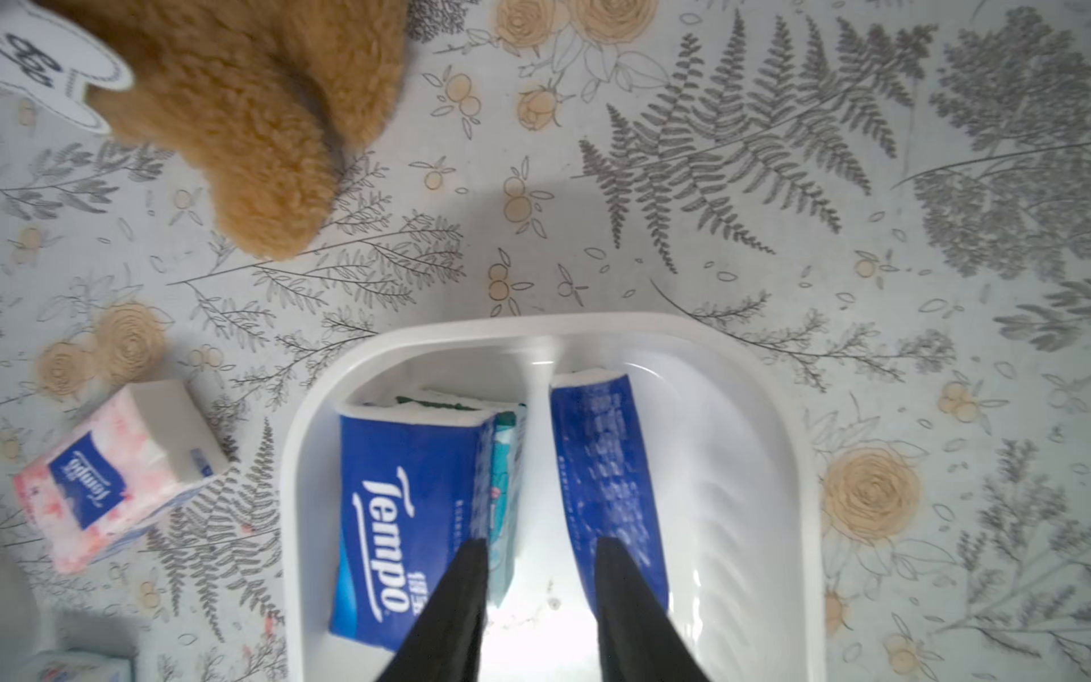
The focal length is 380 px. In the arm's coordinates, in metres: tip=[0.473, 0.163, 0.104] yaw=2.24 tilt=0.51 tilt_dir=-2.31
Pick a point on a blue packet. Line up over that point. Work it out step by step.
Blue packet: pixel (608, 495)
Spot straight below the gripper: (558, 465)
Offset right in the picture ~ 0.019 m
Offset up in the picture ~ 0.003 m
Picture right, in the arm's axes = (cos(yaw), sin(yaw)) = (cos(2.24), sin(2.24)) = (-0.620, 0.784)
Picture up, in the arm's axes = (-sin(yaw), cos(yaw)) = (-0.784, -0.620)
Move = offset right * picture right + offset up * picture up = 0.019 * (-0.620, 0.784) + 0.003 * (-0.784, -0.620) = (-0.014, 0.013) m
Target = tip + move = (0.473, 0.163) + (-0.014, 0.013) = (0.459, 0.176) m
Length of the move = sqrt((-0.014)**2 + 0.013**2) = 0.019 m
Lined up already (within 0.02 m)? 0.019 < 0.02, so yes
